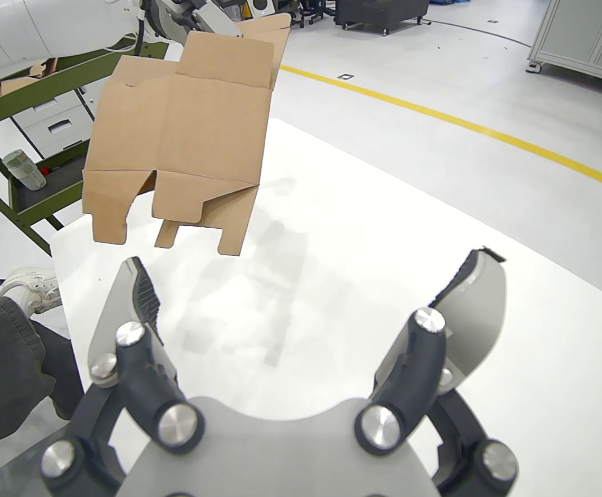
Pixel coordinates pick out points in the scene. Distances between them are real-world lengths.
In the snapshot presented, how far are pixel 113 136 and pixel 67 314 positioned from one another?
34.9cm

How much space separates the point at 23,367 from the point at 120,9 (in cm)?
57.5

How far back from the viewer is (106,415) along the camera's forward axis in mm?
74

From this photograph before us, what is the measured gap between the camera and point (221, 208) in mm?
202

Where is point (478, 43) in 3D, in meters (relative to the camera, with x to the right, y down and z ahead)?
(1.941, -2.240, 2.800)

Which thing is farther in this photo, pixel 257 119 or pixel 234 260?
pixel 234 260

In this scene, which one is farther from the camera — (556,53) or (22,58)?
(556,53)

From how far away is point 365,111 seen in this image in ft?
6.48

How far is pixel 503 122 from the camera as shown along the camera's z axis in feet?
5.77

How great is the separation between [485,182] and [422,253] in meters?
1.31

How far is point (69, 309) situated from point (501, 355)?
23.92 inches

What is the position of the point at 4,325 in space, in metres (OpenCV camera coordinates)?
(-0.531, 0.139, 0.427)

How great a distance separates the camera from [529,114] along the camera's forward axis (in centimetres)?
180.7

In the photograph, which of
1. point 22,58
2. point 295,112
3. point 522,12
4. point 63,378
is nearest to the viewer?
point 22,58

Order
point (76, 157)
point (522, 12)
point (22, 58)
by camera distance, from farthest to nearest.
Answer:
point (522, 12), point (76, 157), point (22, 58)

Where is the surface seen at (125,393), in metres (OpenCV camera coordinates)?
(-0.047, 0.039, 0.068)

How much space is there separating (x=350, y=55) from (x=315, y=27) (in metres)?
1.38

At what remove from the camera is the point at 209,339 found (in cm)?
35.8

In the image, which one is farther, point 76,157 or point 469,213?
point 469,213

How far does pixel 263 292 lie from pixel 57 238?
0.45m

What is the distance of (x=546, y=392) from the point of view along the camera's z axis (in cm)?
28.6

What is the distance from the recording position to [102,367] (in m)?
0.08

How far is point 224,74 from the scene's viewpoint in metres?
0.20
